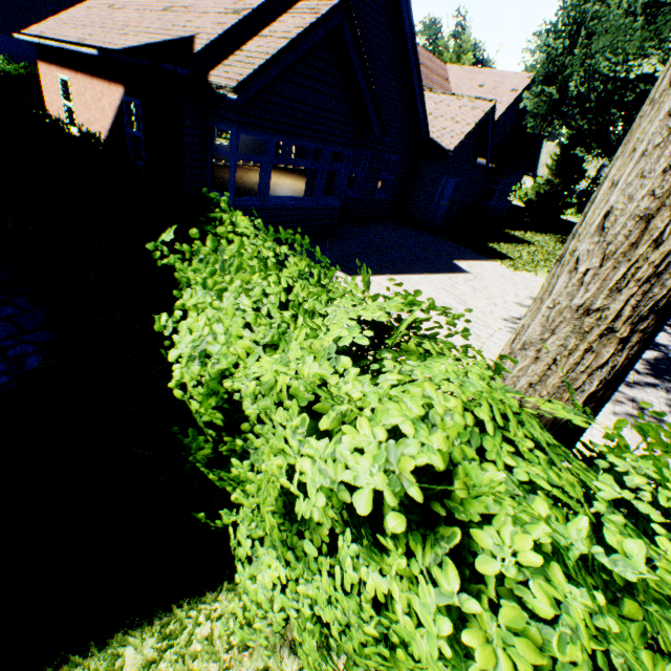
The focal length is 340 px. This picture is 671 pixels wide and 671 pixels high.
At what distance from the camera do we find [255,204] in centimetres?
847

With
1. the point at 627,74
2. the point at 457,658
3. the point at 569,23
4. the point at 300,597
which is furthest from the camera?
the point at 569,23

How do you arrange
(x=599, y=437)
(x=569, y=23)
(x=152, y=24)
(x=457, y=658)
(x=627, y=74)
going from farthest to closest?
(x=569, y=23) → (x=627, y=74) → (x=152, y=24) → (x=599, y=437) → (x=457, y=658)

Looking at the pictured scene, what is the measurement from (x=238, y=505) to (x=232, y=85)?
7.08m

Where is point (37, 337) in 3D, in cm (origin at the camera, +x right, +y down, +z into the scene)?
(-381, 2, 429)

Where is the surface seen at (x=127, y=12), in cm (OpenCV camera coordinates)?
(-583, -905, 939)

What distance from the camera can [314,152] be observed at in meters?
23.2

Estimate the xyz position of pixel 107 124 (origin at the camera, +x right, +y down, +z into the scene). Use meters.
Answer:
(-6.74, -6.24, 9.91)

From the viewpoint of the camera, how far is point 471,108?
1422 centimetres

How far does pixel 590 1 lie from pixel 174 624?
23.0 m

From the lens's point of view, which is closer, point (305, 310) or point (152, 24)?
point (305, 310)

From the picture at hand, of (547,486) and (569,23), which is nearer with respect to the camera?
(547,486)

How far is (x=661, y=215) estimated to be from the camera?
1.32 metres

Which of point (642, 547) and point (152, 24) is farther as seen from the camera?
point (152, 24)

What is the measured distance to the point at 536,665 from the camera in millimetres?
945

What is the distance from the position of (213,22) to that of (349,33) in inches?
116

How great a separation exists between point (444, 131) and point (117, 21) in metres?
11.5

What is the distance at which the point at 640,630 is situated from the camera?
97cm

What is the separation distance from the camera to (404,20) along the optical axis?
10.1m

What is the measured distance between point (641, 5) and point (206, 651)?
881 inches

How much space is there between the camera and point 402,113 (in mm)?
12711

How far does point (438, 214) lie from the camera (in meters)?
16.8

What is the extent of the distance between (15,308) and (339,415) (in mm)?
5618
